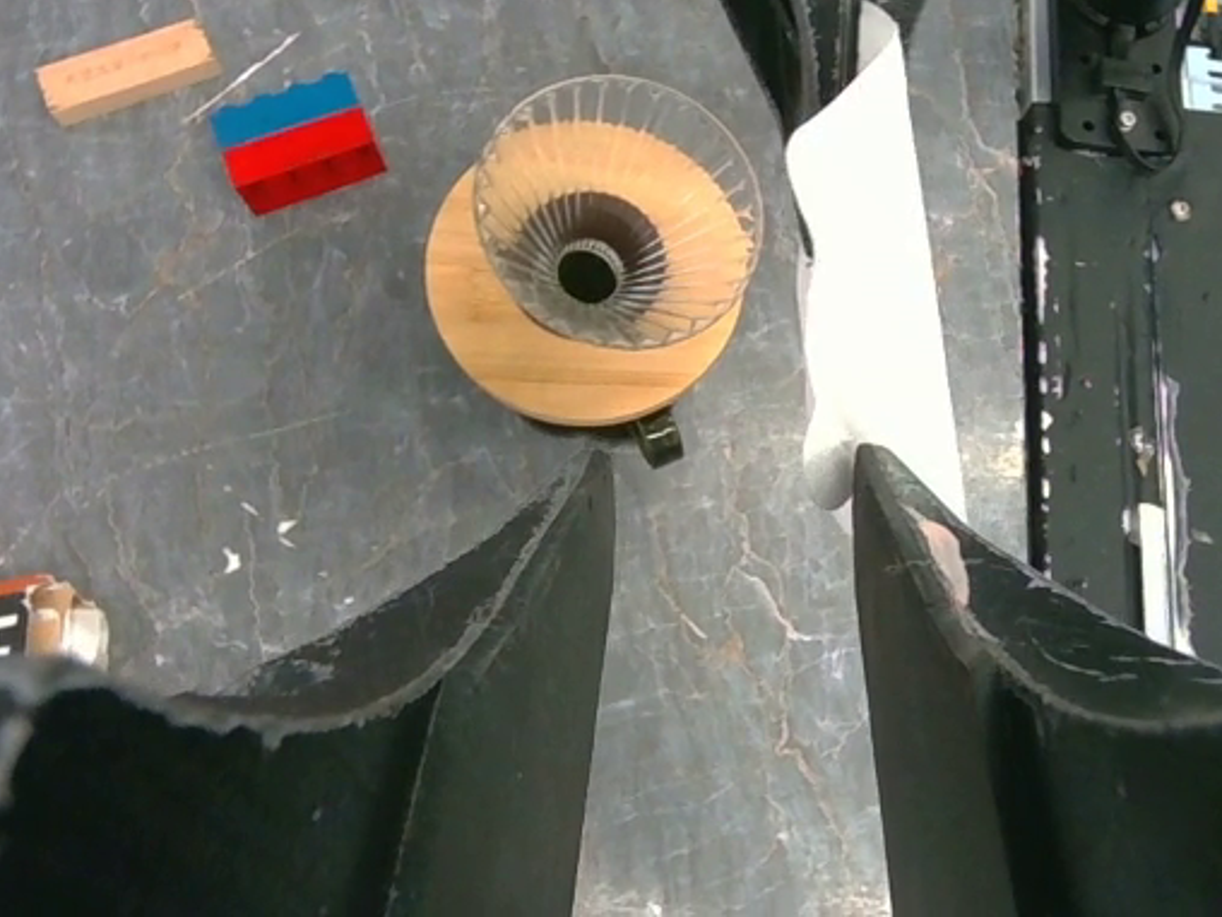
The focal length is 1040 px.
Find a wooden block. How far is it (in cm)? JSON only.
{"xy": [128, 73], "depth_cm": 47.9}
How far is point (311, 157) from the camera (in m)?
0.460
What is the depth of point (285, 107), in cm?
46.6
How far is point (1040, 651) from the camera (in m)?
0.079
